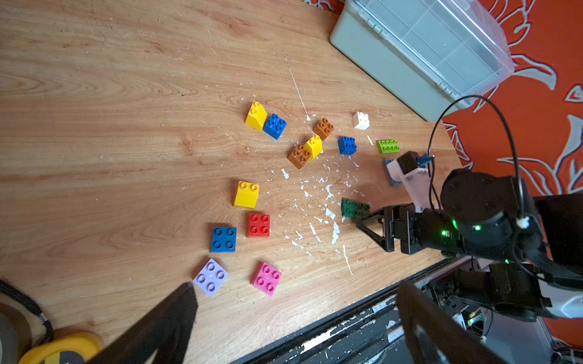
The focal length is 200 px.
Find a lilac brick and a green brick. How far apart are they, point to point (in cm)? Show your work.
Lilac brick: pixel (209, 279), depth ≈ 25.9 cm
Green brick: pixel (357, 210), depth ≈ 40.9 cm
Offset in the image plane ≈ 24.1 cm
Depth offset = 40.9 − 25.9 = 15.0 cm
Straight-line distance = √(offset in the image plane² + depth offset²) = √(24.1² + 15.0²) = 28.4 cm
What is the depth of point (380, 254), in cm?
40.4
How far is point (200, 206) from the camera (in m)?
0.30
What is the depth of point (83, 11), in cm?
32.0
